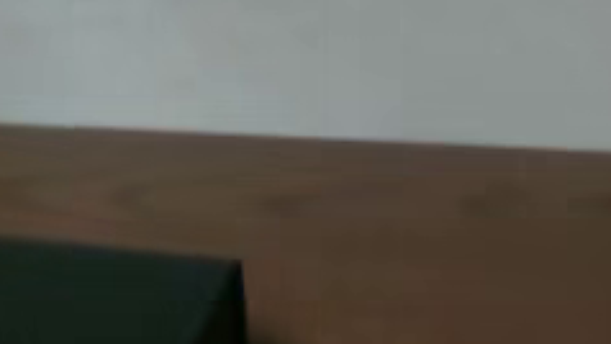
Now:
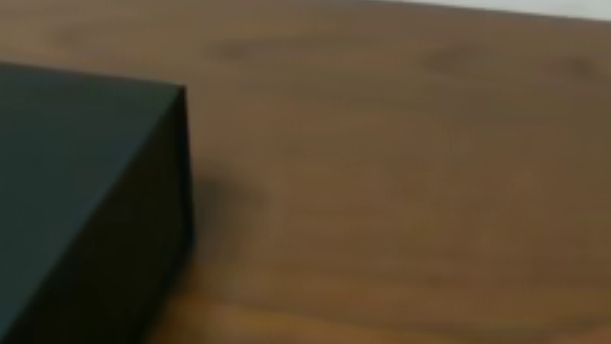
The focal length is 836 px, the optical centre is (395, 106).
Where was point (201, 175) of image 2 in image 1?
[257, 337]
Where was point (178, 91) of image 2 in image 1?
[234, 265]
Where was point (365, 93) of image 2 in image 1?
[410, 243]
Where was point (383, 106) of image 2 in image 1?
[428, 255]
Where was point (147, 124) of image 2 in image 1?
[207, 303]
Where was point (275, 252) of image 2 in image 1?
out of view
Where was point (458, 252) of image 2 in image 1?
out of view
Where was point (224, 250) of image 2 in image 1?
out of view
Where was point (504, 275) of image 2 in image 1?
out of view
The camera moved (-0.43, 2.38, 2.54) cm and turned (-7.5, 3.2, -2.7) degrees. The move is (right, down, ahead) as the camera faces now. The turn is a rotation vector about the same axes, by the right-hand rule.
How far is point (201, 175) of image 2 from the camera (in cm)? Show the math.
In image 1: (257, 337)
Lens distortion: small
With the camera's turn undone = (257, 337) rotated by (7.5, -3.2, 2.7) degrees = (205, 217)
Shift in y = 217 - 175 = 42 px
Pixels from centre = 217 - 106 = 111 px
Depth = (focal length · move down - pixels from centre · move ahead) / shift = (836 · 2.38 - 111 · 2.54) / 42 = (1989.68 - 281.94) / 42 = 1707.74 / 42 = 40.7 cm
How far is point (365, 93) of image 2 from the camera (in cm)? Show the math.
In image 1: (410, 243)
Lens distortion: small
With the camera's turn undone = (410, 243) rotated by (7.5, -3.2, 2.7) degrees = (360, 132)
Shift in y = 132 - 93 = 39 px
Pixels from centre = 132 - 106 = 26 px
Depth = (focal length · move down - pixels from centre · move ahead) / shift = (836 · 2.38 - 26 · 2.54) / 39 = (1989.68 - 66.04) / 39 = 1923.64 / 39 = 49.3 cm
